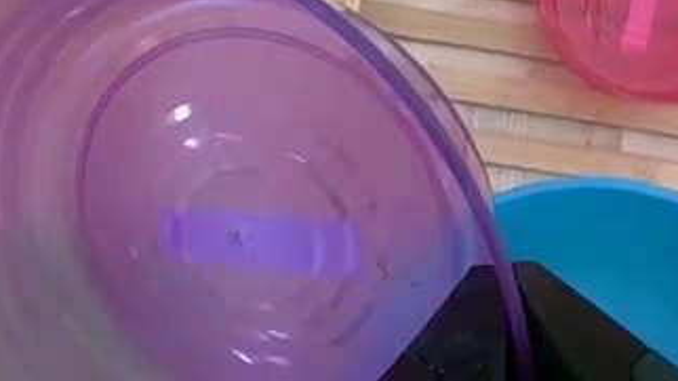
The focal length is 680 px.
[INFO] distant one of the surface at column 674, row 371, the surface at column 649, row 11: The surface at column 649, row 11
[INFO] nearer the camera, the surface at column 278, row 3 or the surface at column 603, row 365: The surface at column 603, row 365
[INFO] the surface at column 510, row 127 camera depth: 32 centimetres
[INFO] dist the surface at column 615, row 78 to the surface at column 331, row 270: 23 centimetres
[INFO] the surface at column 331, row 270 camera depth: 14 centimetres
